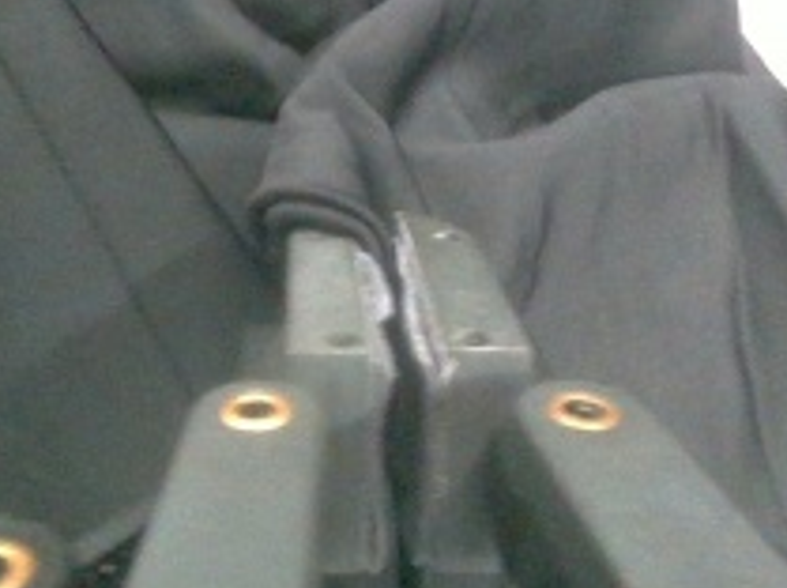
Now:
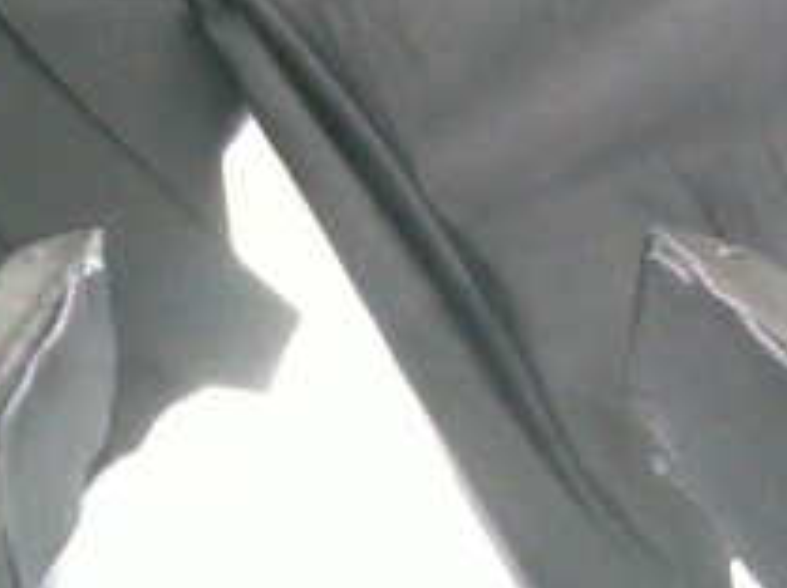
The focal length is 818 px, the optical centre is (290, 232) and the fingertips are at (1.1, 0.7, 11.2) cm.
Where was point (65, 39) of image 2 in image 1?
[229, 177]
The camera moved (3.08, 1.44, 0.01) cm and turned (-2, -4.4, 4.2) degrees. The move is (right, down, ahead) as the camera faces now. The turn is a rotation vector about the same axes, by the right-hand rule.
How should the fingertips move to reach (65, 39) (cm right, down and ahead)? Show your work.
Same point in image 1: (229, 177)
Lens distortion: small
Without the rotation = (229, 177) rotated by (2, 4.4, -4.2) degrees = (287, 151)
Disparity in x = 287 - 65 = 222 px
Pixels from centre = 287 - 290 = -3 px
Depth = (focal length · move right - pixels from centre · move ahead) / disparity = (818 · 3.08 - (-3) · 0.01) / 222 = (2519.44 - (-0.03)) / 222 = 2519.47 / 222 = 11.3 cm
Right of the camera = (x - centre x) · depth / focal length = (65 - 290) · 11.3 / 818 = -3.1 cm
Down from the camera = (y - centre y) · depth / focal length = (39 - 232) · 11.3 / 818 = -2.7 cm
From the fingertips = (right, down, depth) - fingertips = (-3.1, -2.7, 11.3) - (1.1, 0.7, 11.2) = (-4.2, -3.4, 0.1) cm
Would the fingertips close on that exact spot? no
